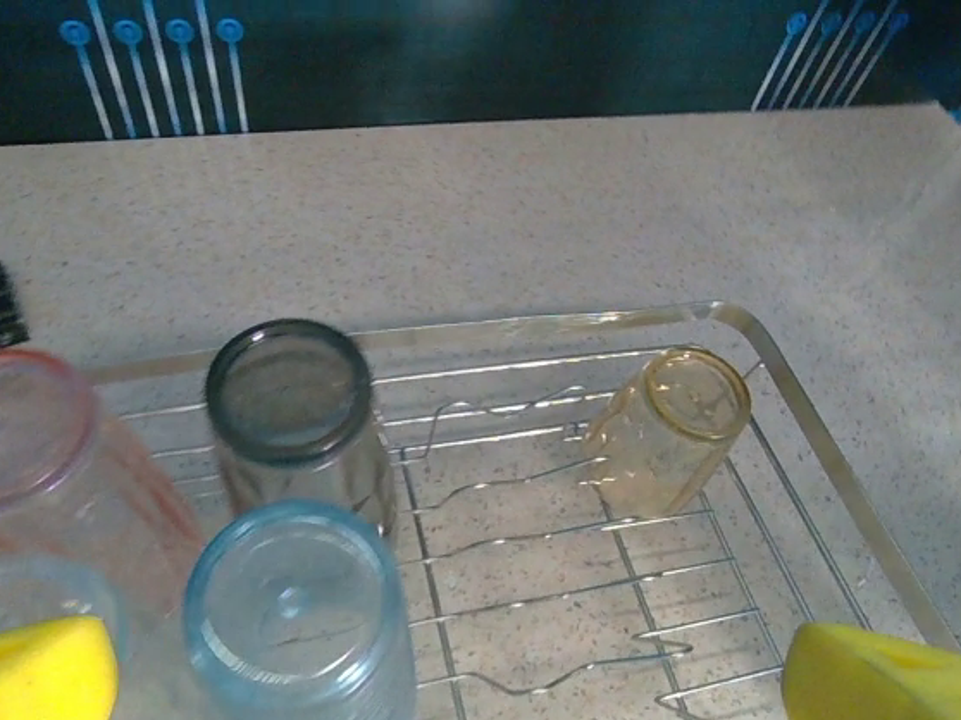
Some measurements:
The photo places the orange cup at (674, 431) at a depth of 32.1 centimetres.
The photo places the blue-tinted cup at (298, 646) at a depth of 19.4 centimetres.
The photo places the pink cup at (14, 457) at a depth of 21.6 centimetres.
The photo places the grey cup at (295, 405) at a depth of 23.5 centimetres.
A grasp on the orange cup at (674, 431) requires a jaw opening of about 6.2 centimetres.
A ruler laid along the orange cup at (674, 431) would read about 10.3 centimetres.
